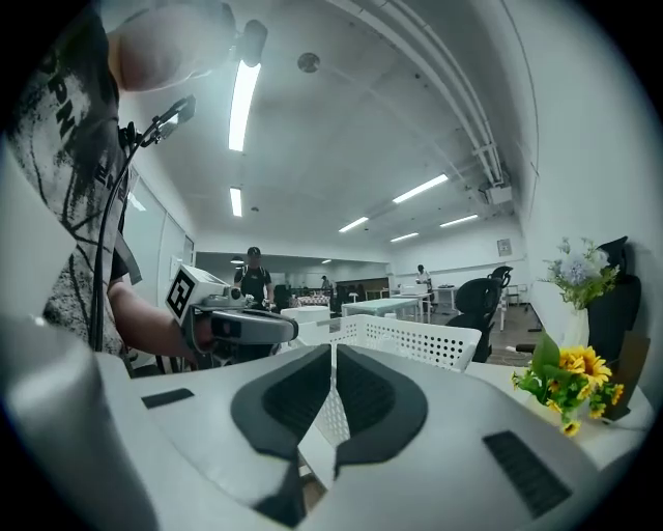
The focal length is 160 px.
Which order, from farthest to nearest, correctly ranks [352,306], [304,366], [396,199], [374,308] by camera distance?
[396,199] → [352,306] → [374,308] → [304,366]

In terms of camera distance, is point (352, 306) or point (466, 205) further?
point (466, 205)

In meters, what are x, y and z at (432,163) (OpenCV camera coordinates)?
(2.253, -2.345, 2.838)

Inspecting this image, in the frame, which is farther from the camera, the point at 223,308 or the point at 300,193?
the point at 300,193

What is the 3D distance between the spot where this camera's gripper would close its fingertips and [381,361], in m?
0.044

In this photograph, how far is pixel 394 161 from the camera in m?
2.968

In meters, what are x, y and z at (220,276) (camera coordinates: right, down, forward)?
(-4.271, 0.385, 5.132)

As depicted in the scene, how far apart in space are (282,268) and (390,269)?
14.365ft

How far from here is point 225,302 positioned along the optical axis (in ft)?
0.633

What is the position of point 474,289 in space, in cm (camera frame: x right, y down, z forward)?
(59.8, 10.0, 52.6)

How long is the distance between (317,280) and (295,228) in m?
2.087

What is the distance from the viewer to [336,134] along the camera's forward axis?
2.359m

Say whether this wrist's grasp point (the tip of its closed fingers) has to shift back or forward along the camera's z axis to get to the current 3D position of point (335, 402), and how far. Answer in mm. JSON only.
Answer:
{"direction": "forward", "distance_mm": 93}

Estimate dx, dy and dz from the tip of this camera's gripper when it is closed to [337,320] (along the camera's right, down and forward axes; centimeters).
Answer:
(1.8, 11.1, 34.5)

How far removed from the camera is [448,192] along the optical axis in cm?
366.3

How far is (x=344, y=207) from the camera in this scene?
5108 mm

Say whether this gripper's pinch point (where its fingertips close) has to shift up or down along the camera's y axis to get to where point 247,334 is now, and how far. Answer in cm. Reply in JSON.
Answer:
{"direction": "down", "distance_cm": 2.2}

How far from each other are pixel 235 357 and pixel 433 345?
38.5 centimetres

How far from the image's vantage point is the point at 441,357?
27.1 centimetres

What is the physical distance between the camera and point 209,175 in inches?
114.63

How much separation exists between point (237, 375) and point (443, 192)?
532.1 centimetres

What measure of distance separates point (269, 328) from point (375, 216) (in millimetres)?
5743

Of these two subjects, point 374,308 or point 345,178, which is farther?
point 345,178

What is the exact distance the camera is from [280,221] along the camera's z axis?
5.426m

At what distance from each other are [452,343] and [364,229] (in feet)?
19.846

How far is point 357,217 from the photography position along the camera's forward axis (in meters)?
5.765

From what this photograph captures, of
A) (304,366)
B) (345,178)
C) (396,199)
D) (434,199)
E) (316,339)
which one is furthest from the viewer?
(434,199)
